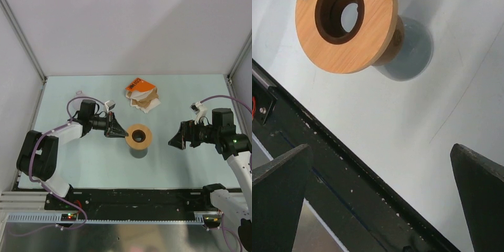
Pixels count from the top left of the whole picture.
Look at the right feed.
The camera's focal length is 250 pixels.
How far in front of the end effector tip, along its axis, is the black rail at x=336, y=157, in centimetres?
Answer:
14.4 cm.
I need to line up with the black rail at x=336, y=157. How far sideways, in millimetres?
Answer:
81 mm to the left.
